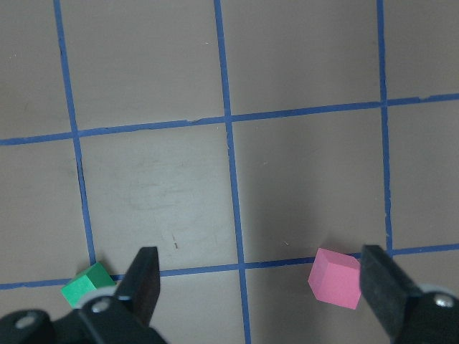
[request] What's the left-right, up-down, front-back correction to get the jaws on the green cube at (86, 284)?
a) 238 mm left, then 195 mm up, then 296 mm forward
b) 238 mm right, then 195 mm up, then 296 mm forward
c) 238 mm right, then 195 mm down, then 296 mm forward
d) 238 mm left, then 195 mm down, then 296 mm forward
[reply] d
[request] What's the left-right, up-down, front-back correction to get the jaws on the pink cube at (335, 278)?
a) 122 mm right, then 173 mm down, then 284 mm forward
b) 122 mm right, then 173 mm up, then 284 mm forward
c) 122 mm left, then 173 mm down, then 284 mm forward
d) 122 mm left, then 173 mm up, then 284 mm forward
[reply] a
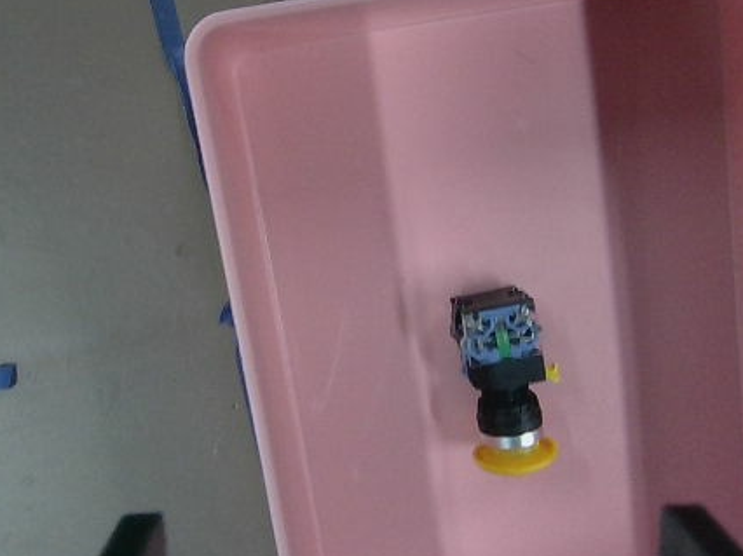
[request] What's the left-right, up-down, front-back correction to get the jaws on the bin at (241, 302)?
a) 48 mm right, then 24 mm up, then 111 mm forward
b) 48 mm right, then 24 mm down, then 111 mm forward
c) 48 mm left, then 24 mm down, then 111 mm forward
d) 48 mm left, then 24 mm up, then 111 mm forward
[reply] d
